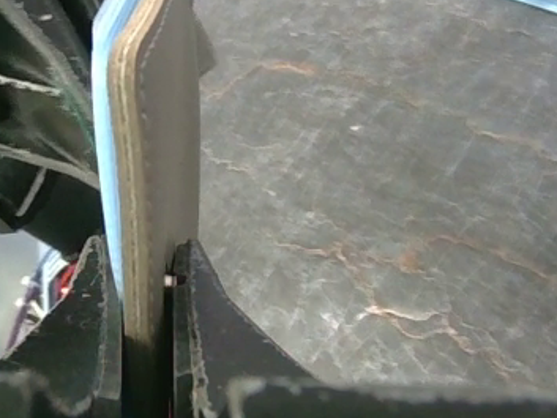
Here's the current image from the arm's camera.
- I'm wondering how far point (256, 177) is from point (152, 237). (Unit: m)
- 0.352 m
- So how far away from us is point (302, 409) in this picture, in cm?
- 3.4 cm
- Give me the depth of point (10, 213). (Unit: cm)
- 48.3 cm
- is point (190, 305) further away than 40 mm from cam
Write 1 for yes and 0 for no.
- 1
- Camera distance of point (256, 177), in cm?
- 45.1 cm
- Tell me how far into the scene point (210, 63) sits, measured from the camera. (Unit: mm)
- 580 mm
